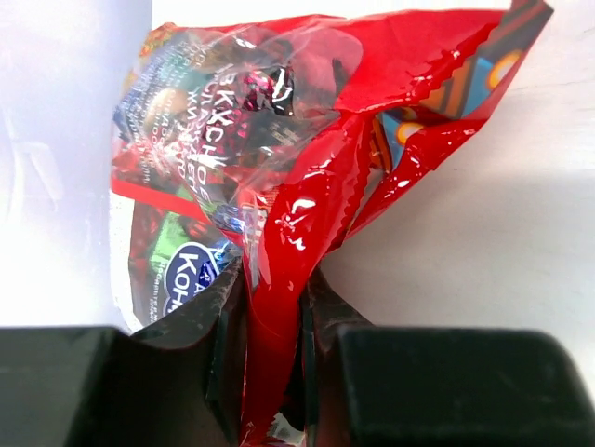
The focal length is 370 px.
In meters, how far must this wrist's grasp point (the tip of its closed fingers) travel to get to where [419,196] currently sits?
0.07

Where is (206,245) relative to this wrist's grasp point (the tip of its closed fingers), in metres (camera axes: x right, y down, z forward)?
(-0.032, -0.008, 0.015)

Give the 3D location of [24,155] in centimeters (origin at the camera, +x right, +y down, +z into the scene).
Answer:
(-20.7, -5.6, 28.1)

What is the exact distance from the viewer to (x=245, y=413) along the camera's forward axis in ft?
0.36

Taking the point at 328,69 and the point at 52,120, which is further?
the point at 52,120

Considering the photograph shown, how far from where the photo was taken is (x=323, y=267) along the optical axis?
18.9 centimetres

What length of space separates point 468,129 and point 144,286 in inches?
6.62

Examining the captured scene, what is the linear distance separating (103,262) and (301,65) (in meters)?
0.29

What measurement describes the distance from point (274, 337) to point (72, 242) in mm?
282

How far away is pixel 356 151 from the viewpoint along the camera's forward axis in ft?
0.32

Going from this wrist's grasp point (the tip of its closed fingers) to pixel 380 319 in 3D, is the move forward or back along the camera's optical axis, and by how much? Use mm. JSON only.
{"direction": "forward", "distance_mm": 19}

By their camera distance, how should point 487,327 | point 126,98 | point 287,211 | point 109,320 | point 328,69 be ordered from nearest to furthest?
1. point 287,211
2. point 328,69
3. point 487,327
4. point 126,98
5. point 109,320

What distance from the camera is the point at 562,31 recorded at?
0.398 feet

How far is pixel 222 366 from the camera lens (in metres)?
0.08

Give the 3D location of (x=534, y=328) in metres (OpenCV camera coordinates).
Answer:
(0.087, 0.036, 0.129)

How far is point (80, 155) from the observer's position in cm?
31.1

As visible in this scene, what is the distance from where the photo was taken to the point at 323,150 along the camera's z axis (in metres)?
0.10

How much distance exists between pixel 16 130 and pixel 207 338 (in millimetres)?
299

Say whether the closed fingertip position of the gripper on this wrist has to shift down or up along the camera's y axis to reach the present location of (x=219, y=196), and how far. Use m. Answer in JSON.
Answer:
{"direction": "up", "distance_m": 0.028}

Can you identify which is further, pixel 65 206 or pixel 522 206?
pixel 65 206

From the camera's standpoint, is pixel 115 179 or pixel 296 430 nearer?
pixel 296 430

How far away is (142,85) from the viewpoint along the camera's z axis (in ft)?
0.62

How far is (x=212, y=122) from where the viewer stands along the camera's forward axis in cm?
14.6

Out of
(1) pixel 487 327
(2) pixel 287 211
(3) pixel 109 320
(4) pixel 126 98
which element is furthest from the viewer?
(3) pixel 109 320

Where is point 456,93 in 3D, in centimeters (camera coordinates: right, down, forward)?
(4.5, -3.6, 9.8)

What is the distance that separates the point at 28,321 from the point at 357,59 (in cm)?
33.0

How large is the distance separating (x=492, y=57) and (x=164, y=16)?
270 mm
